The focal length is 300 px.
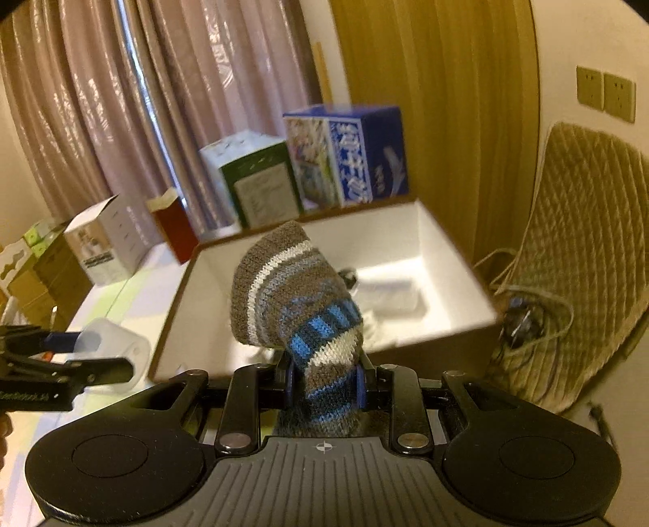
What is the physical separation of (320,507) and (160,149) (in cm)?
161.8

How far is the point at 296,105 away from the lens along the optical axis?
4.109 ft

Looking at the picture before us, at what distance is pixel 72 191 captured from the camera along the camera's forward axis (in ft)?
4.42

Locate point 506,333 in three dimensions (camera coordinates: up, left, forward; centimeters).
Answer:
(-14.1, -47.7, 67.2)

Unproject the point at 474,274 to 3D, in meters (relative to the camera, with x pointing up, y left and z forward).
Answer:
(0.005, -0.156, 0.285)

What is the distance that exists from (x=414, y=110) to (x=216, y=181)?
446mm

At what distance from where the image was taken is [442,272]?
38.2cm

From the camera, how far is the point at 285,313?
121 millimetres

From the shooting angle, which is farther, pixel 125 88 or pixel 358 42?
pixel 125 88

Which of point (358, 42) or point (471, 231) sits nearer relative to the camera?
point (358, 42)

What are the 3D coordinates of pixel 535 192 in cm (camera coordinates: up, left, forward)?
(25.3, -61.9, 69.8)

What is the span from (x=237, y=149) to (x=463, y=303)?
46.1cm

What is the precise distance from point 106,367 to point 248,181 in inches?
15.48

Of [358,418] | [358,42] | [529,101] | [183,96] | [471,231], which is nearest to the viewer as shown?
[358,418]

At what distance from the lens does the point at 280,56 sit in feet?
3.59

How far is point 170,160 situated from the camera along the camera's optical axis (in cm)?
131.3

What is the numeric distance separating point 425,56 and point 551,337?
2.270 ft

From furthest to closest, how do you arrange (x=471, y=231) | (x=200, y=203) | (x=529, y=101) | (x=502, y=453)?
1. (x=200, y=203)
2. (x=471, y=231)
3. (x=529, y=101)
4. (x=502, y=453)

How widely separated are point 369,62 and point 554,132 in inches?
17.58

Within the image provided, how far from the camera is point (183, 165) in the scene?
133.8cm

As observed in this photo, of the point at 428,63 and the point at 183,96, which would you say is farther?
the point at 183,96

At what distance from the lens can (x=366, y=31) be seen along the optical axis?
0.45 meters

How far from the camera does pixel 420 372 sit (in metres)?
0.26
